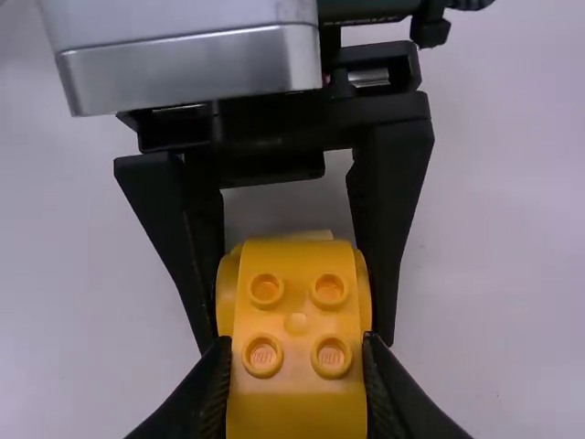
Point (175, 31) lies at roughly 6 cm from the camera.
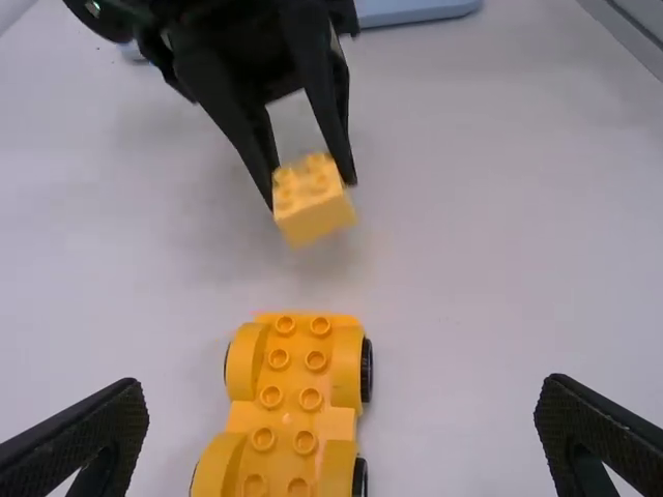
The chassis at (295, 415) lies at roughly 16 cm from the camera.
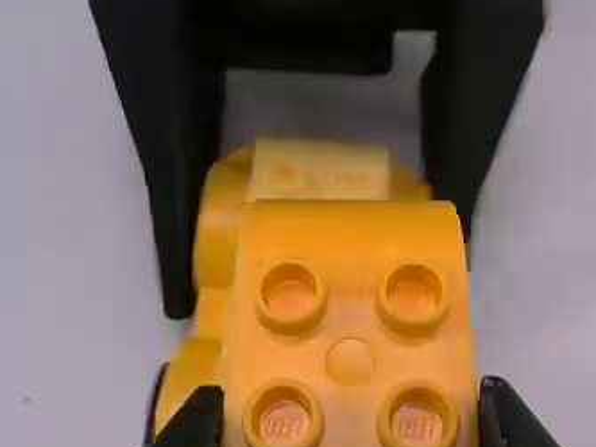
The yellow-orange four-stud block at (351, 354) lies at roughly 9 cm from the camera.
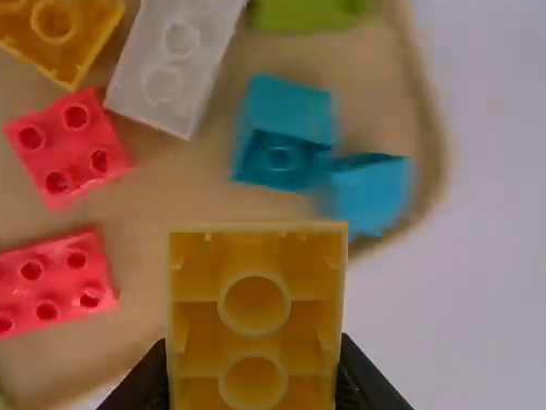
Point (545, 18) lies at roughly 20 cm from the camera.
